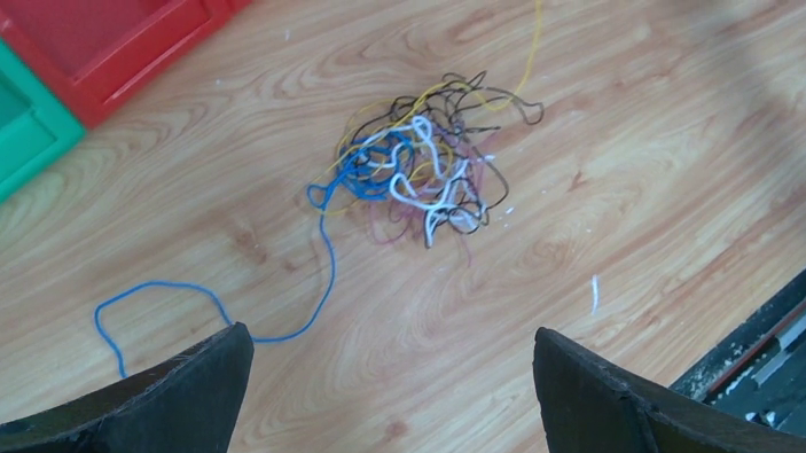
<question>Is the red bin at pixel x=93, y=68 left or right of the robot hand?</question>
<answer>left</answer>
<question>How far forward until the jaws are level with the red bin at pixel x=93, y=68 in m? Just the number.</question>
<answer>0.191</answer>
